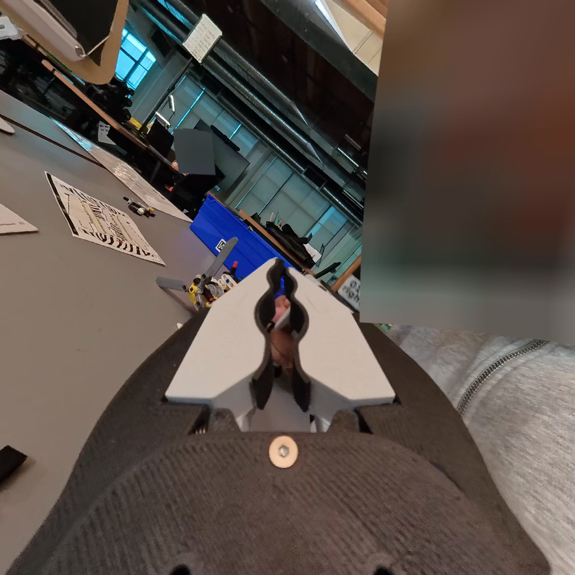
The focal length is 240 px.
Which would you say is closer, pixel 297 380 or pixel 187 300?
pixel 297 380

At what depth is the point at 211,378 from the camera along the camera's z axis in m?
0.069

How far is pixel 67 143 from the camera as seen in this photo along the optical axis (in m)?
0.468

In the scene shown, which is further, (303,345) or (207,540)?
(303,345)

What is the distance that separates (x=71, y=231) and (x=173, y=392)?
10.40 inches

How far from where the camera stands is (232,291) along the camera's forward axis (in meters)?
0.106

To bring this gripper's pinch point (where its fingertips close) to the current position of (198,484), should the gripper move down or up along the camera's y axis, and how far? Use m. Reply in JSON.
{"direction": "down", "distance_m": 0.052}

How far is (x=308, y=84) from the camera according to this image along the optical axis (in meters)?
4.031

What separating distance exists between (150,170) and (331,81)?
305.8 cm

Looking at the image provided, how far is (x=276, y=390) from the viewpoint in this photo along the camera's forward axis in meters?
0.272

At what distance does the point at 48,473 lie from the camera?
0.309ft

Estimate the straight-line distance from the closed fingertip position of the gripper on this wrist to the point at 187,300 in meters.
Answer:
0.191

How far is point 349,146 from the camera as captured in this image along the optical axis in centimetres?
443.7

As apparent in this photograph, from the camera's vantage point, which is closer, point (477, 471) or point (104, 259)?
point (477, 471)

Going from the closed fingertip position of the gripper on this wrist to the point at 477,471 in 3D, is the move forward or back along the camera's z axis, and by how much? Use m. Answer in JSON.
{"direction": "back", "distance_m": 0.102}

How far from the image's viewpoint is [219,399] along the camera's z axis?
0.064 metres

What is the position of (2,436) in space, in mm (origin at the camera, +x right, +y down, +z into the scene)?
(-110, 58, 93)

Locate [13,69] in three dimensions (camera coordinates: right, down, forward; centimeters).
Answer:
(-353.0, -280.5, 310.6)

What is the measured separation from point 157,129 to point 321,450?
4.256 metres

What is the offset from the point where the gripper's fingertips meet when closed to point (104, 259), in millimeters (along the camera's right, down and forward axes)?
(-182, -13, 87)

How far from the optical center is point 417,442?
5.6 cm

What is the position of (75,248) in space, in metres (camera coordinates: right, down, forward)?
(-0.194, -0.036, 0.221)

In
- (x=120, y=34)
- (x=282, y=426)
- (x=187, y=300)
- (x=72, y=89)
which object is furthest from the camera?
(x=72, y=89)

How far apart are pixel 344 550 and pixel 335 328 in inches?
2.19

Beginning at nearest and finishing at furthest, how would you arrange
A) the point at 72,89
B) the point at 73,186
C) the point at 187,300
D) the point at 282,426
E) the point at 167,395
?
the point at 167,395
the point at 282,426
the point at 187,300
the point at 73,186
the point at 72,89

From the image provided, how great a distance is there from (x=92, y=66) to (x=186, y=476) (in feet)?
1.667

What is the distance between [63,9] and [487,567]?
20.52 inches
